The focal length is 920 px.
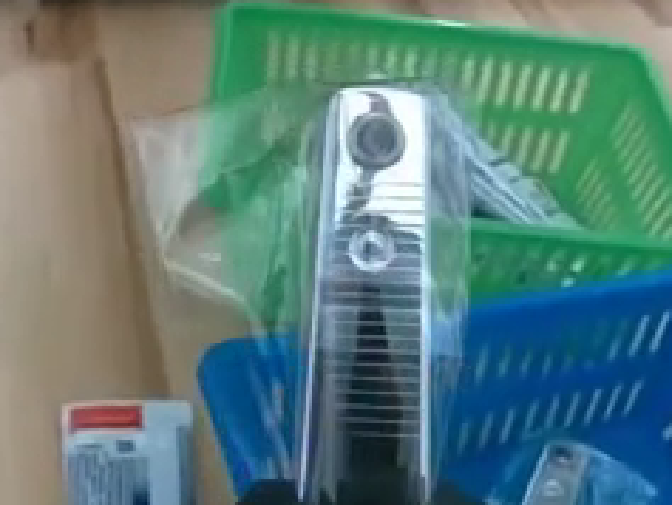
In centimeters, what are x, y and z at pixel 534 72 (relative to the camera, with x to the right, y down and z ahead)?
(7.1, -6.4, 34.7)

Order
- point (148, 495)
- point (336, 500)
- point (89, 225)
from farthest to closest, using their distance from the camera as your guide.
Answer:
1. point (89, 225)
2. point (148, 495)
3. point (336, 500)

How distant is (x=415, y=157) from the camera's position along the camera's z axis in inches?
4.15

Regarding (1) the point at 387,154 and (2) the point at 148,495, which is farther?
(2) the point at 148,495

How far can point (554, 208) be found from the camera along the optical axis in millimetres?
332

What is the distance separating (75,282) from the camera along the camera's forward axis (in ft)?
0.98

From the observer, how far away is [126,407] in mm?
259

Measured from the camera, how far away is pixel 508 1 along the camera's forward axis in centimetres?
49.1

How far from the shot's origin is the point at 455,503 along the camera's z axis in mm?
96

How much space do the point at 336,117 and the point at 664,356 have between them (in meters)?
0.19

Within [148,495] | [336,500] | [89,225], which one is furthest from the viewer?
[89,225]

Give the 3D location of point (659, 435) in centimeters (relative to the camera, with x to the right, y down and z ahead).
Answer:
(9.6, 5.5, 27.6)

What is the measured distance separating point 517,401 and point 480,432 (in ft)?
0.04

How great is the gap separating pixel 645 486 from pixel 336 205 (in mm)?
172

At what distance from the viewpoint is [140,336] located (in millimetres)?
283

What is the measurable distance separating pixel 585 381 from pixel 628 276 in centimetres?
3.3

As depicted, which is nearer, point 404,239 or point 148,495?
point 404,239

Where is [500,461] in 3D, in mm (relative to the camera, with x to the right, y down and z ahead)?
(47, 60, 261)

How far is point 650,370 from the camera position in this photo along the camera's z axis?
0.879 ft

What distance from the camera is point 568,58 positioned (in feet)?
1.13

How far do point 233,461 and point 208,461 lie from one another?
0.211 ft

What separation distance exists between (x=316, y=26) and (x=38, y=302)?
13.6 cm

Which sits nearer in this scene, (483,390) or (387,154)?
(387,154)
